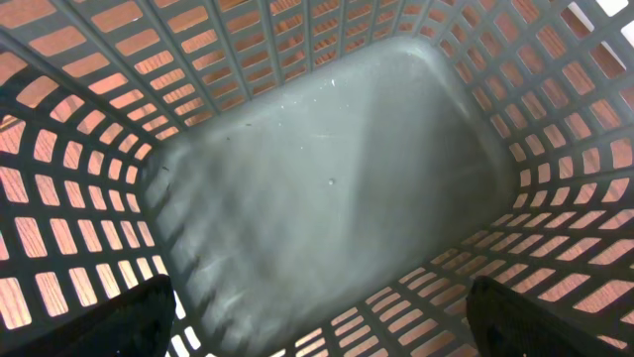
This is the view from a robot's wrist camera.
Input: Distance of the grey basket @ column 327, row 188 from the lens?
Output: 33.4 centimetres.
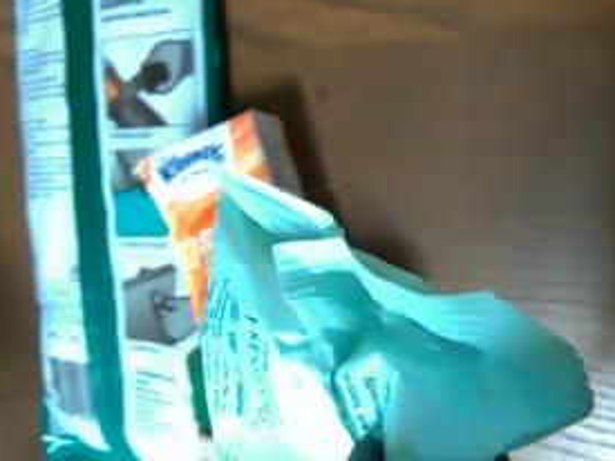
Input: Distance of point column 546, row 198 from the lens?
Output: 22.8 centimetres.
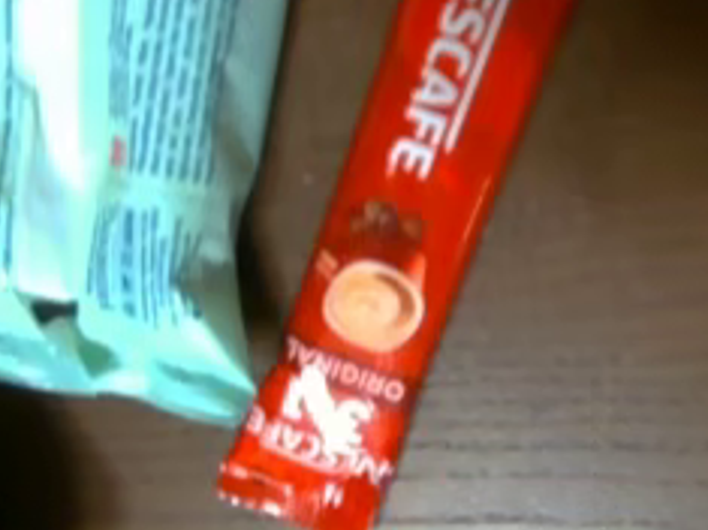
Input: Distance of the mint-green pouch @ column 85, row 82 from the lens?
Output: 18.5 centimetres.
